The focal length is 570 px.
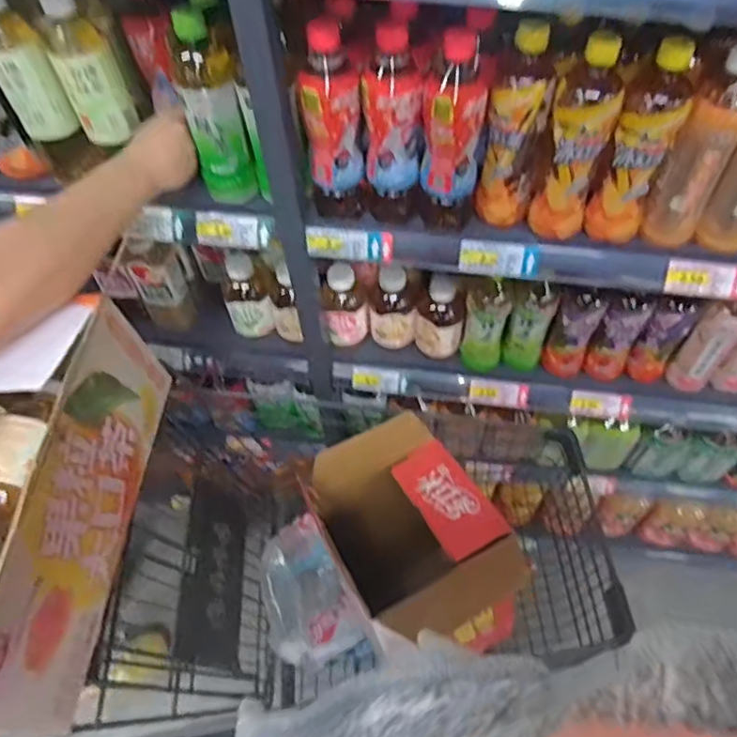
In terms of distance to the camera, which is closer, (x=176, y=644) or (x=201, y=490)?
(x=176, y=644)

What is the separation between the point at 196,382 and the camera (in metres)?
1.05

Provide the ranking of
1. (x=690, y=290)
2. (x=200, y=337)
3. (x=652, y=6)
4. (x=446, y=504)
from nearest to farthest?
(x=652, y=6), (x=690, y=290), (x=446, y=504), (x=200, y=337)

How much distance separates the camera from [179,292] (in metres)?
0.94

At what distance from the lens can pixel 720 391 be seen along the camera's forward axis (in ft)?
2.87

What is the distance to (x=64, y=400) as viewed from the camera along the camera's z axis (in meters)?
0.54

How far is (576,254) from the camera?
0.71 m

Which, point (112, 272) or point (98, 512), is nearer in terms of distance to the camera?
point (98, 512)

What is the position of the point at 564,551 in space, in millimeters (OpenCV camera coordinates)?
(368, 342, 1038)

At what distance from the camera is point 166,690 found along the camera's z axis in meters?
0.76

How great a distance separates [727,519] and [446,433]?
766 millimetres

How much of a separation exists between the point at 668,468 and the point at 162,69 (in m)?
1.05

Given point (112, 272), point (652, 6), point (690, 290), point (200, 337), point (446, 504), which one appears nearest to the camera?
point (652, 6)

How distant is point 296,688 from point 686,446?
84.0 cm

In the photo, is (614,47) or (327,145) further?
(327,145)

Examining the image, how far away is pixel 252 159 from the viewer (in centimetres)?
69.5

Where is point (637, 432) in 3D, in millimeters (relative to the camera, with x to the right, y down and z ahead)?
(497, 117, 1014)

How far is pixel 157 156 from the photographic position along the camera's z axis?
2.182 ft

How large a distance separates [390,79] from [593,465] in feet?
2.76

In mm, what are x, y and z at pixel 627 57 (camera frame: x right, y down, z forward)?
(269, -323, 571)

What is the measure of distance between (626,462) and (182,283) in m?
0.88

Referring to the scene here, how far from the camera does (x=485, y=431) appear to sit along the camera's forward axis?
104.9cm

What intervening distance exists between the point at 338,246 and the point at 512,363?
359 mm
